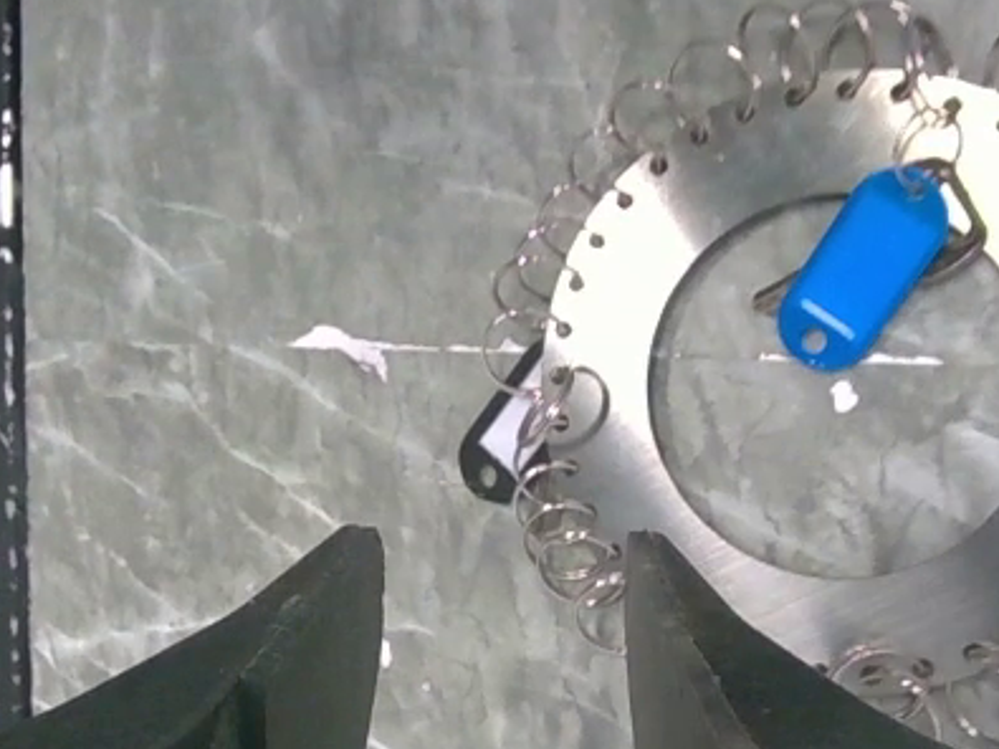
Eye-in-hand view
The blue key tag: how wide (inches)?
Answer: 0.9
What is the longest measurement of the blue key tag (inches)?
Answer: 1.9
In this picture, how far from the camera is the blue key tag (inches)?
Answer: 9.3
